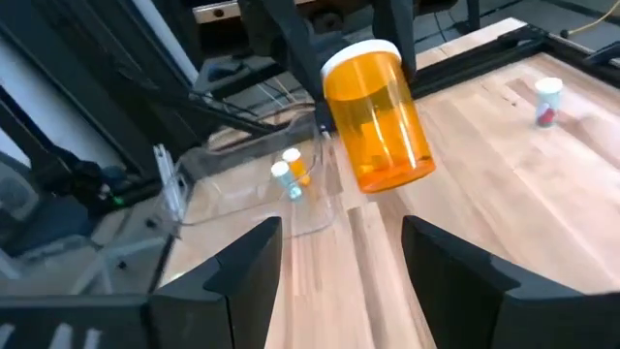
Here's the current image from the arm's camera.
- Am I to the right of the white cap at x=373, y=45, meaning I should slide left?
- no
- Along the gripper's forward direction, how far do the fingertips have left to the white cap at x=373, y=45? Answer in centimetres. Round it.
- 6 centimetres
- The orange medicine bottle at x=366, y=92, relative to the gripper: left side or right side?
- right
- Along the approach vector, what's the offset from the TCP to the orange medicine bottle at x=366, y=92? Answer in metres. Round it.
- 0.05 metres
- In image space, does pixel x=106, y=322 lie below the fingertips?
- yes
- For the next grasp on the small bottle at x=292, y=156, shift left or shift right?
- left
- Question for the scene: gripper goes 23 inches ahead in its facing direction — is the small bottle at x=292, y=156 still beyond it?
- no
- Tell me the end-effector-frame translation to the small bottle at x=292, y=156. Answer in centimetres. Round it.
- left 5 centimetres, then down 10 centimetres, then forward 39 centimetres
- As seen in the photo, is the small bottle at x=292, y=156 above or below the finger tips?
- above
